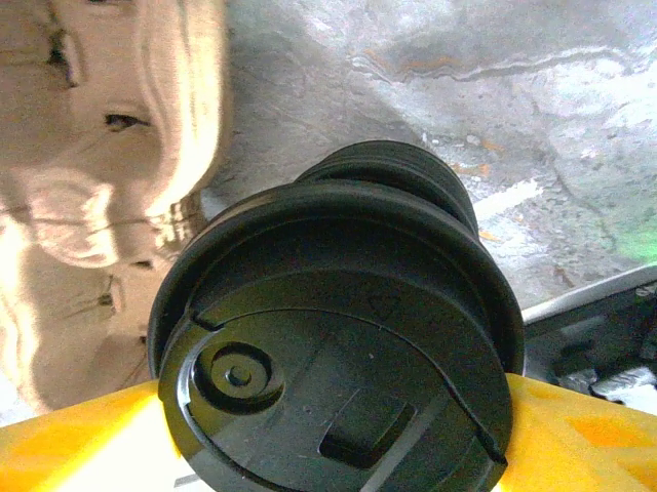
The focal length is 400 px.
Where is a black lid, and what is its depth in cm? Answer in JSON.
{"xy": [334, 349], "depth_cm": 7.5}
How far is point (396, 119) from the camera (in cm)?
17.7
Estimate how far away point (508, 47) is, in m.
0.158
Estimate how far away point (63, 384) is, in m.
0.189
